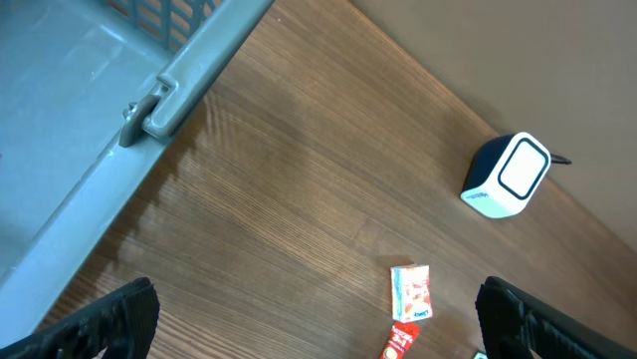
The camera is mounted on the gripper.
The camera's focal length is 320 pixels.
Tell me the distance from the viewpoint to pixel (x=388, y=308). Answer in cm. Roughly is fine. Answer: Around 45 cm
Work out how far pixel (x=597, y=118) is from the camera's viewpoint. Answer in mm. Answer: Around 479 mm
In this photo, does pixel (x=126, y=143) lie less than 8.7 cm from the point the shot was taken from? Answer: No
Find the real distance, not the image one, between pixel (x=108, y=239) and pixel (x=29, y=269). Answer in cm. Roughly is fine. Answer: Around 16 cm
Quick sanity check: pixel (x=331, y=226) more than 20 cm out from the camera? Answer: Yes
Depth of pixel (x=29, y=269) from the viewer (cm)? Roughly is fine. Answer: Around 19 cm
